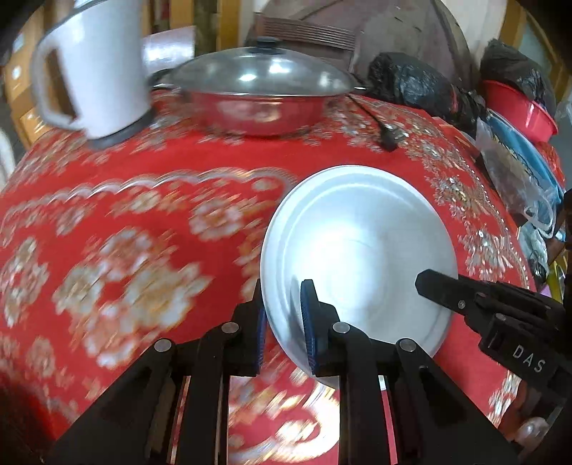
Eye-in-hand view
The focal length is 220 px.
From the camera, how far is the lidded metal pan near 265,97 in inches? Just the number. Answer 'absent' if you can't see it.
7.3
Point to the red patterned tablecloth, then give the depth in inches. Answer 'absent' if you can't see it.
143,222, 7.3 inches
Of the two, pixel 275,184 and pixel 146,254, which is closest to the camera?
pixel 146,254
Where in the image do you see a white plate, and how far from the camera (in inches)? Answer 'absent' if you can't see it.
358,250, 6.2 inches
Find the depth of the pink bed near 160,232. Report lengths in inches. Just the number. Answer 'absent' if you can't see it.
absent
